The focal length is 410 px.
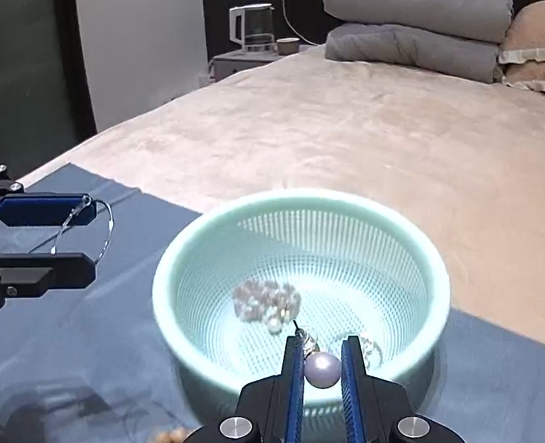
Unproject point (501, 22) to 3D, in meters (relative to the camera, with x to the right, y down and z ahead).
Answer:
(0.669, -0.621, 0.976)

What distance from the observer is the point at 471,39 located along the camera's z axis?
106.1 centimetres

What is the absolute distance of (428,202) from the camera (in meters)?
0.480

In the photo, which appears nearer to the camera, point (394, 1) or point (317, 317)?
point (317, 317)

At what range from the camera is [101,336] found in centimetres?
33.5

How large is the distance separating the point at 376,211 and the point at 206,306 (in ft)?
0.530

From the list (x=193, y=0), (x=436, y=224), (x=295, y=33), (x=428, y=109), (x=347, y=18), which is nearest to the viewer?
(x=436, y=224)

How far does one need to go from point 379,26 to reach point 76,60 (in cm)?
133.4

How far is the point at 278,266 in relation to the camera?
377 mm

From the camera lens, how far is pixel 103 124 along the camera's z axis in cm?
186.0

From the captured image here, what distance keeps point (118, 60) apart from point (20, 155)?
2.172ft

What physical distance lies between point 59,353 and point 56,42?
1.710 metres

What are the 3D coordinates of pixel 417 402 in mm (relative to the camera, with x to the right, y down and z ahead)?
(103, 130, 257)

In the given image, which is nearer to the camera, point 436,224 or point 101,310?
point 101,310

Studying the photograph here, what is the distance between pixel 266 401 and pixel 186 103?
0.948 metres

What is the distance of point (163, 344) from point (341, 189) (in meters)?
0.302

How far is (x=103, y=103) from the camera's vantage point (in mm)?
1822

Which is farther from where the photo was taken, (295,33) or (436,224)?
(295,33)

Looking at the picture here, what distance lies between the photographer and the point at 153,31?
1910 millimetres

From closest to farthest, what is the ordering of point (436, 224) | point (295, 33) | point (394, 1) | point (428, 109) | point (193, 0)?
point (436, 224) → point (428, 109) → point (394, 1) → point (295, 33) → point (193, 0)

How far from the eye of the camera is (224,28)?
2.077m

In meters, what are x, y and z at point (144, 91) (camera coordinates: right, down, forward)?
(-0.684, -0.690, 1.993)

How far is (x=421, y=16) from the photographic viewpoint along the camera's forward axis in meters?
1.094
